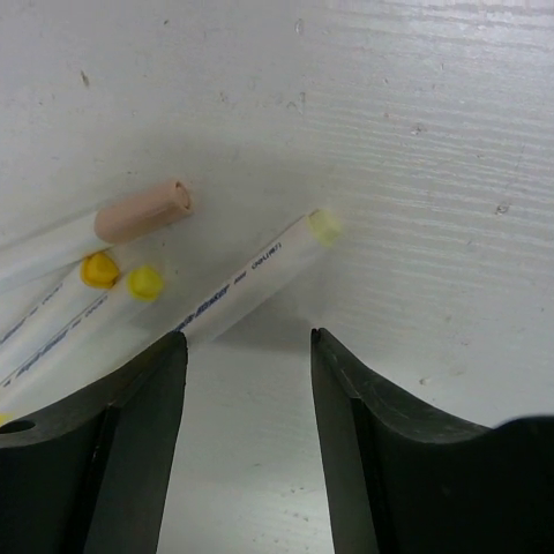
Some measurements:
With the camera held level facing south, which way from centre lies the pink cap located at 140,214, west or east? East.
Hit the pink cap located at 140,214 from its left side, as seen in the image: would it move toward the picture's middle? Yes.
